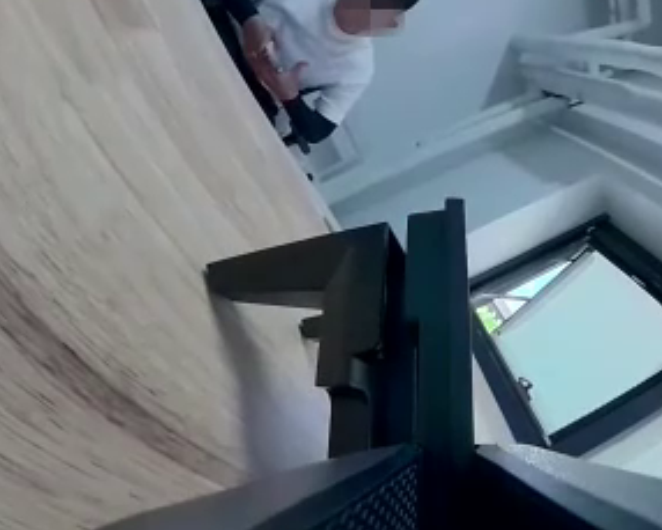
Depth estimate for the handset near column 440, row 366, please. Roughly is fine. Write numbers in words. Ten centimetres.
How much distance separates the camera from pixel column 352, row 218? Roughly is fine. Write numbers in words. Two hundred sixteen centimetres.
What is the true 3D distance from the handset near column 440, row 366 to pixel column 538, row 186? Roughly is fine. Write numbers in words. One hundred sixty-eight centimetres.
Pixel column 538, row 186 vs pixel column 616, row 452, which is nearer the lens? Pixel column 616, row 452.
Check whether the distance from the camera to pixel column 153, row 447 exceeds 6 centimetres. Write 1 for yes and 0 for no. 1
